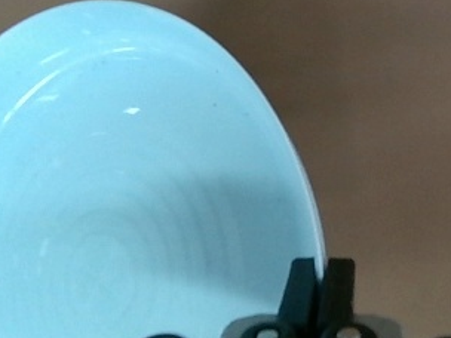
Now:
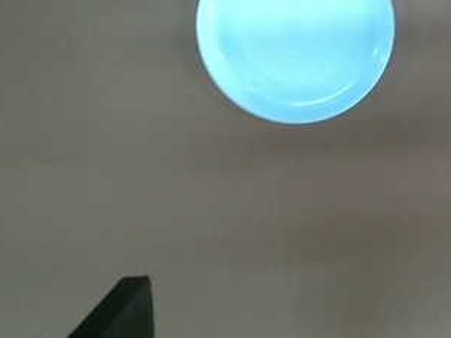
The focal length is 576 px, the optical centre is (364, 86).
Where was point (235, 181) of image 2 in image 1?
hidden
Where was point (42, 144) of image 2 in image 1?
hidden
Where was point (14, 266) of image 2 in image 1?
out of view
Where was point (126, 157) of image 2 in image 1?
hidden
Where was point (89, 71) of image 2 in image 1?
hidden
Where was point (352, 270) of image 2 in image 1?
out of view
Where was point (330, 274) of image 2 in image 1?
out of view
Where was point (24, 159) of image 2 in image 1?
hidden
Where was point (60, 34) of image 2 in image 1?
hidden
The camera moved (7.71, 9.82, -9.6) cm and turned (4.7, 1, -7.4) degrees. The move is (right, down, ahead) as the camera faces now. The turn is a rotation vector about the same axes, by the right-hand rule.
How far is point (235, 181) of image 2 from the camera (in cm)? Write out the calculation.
Same point in image 1: hidden, so can't triangulate
Estimated depth ≈ 60.1 cm
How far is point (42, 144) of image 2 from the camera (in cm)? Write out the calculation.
Same point in image 1: hidden, so can't triangulate
Estimated depth ≈ 57.9 cm
